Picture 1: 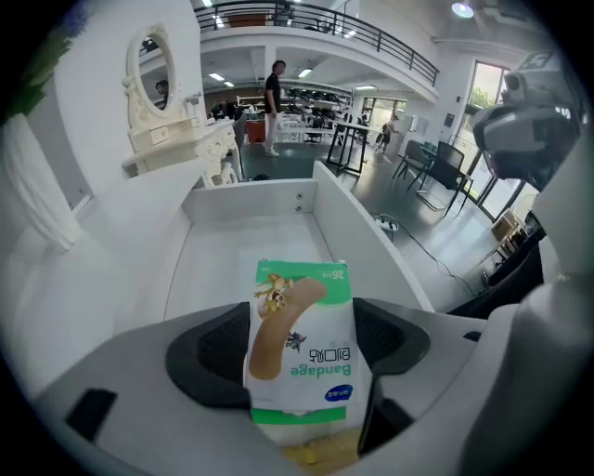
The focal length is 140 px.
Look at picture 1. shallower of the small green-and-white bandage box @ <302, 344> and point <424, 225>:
the small green-and-white bandage box @ <302, 344>
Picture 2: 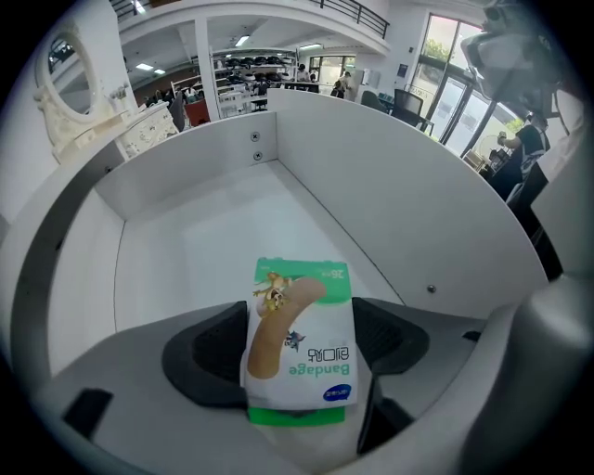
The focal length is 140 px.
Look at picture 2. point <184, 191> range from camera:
173 millimetres
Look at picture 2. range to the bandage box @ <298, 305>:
88 millimetres
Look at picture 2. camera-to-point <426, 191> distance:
65 millimetres
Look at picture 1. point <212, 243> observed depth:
250 millimetres
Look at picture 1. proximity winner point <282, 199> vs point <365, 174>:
point <282, 199>
